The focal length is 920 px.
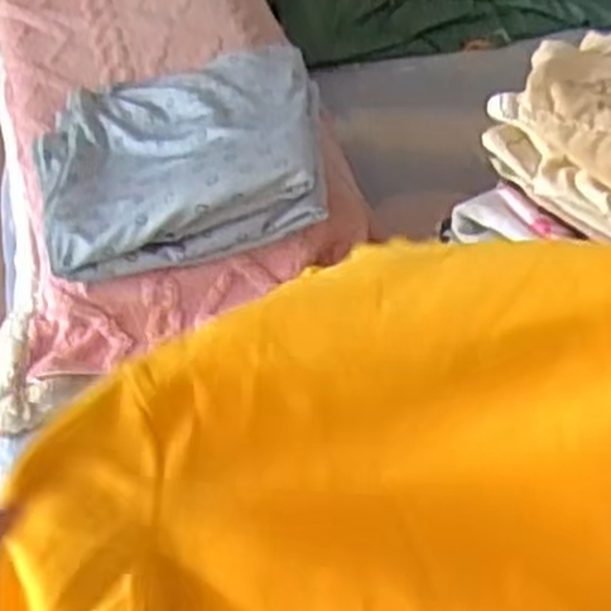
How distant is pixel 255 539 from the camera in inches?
20.62

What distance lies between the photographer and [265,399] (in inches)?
20.81

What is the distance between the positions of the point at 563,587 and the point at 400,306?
0.177 meters

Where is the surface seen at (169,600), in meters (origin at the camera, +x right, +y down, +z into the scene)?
(-0.078, 0.170, 0.526)

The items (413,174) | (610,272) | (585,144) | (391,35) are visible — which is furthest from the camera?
(391,35)

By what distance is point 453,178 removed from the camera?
0.982 metres

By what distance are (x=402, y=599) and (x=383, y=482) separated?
66 mm

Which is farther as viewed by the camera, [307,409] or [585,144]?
[585,144]

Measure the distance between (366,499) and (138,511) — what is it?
0.133m

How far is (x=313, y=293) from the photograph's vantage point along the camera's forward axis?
533 millimetres

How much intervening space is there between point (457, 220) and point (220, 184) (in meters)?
0.205

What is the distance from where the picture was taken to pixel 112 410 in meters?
0.537

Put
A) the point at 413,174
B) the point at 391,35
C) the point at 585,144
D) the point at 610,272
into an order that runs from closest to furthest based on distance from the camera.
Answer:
1. the point at 610,272
2. the point at 585,144
3. the point at 413,174
4. the point at 391,35

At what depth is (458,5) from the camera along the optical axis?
1183 mm

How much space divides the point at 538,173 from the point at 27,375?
0.465 m

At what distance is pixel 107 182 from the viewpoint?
32.89 inches

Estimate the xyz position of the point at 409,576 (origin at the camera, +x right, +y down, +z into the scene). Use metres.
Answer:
(0.058, 0.152, 0.516)

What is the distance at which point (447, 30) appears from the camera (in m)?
1.173

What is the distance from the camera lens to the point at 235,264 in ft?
2.694

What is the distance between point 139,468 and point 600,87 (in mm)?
446

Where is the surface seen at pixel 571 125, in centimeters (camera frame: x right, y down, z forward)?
(19.8, -13.4, 70.2)

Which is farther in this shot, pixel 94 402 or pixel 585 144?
pixel 585 144

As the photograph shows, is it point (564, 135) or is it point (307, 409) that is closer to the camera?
point (307, 409)
